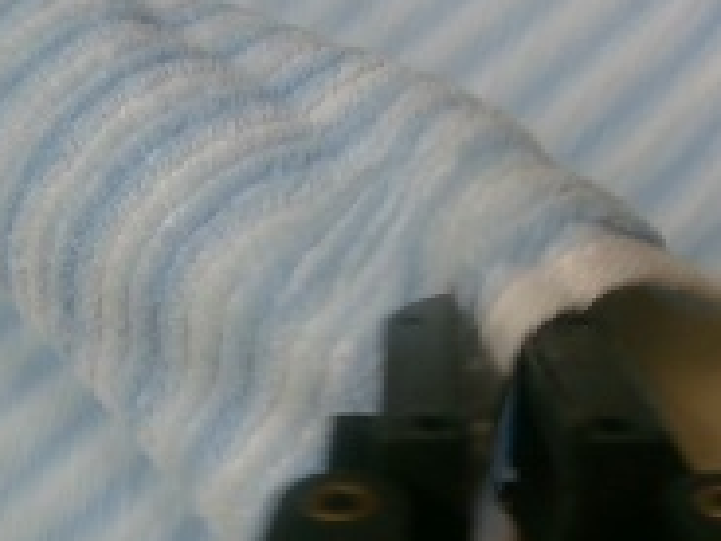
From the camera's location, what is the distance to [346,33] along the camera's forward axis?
0.24 metres

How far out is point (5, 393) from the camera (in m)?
0.20

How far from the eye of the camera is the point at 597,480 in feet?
0.24

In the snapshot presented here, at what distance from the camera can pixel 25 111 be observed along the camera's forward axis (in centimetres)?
18.5

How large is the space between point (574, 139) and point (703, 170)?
1.18 inches

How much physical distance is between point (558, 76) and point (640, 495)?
0.16 metres

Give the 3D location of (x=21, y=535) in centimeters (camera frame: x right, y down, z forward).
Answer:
(-7.1, 5.6, 18.0)

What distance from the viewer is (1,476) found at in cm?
18.8

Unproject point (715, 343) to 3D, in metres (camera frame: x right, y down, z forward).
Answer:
(0.072, 0.015, 0.168)

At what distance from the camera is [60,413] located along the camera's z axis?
0.19 metres

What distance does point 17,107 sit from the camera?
0.19 meters

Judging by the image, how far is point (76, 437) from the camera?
0.609 ft

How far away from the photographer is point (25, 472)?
186 millimetres

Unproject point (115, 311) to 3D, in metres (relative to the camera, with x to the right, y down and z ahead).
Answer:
(-0.046, 0.008, 0.163)

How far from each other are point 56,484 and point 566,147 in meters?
0.14

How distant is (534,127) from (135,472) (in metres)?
0.12
